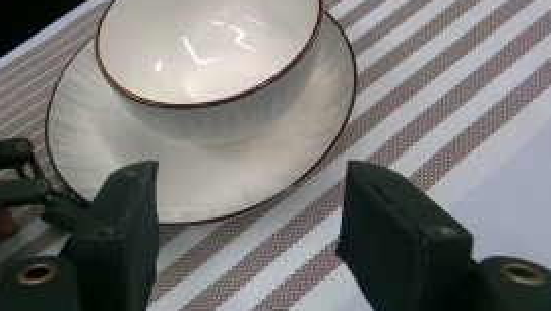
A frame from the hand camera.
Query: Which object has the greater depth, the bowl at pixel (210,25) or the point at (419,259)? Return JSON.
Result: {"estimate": "bowl at pixel (210,25)"}
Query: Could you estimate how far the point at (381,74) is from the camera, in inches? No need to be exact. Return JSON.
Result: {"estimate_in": 11}
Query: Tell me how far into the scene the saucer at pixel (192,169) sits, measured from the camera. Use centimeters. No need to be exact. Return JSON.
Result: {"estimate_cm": 25}
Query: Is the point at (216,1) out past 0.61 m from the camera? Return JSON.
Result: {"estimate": false}
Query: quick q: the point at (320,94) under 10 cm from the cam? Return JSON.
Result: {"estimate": false}
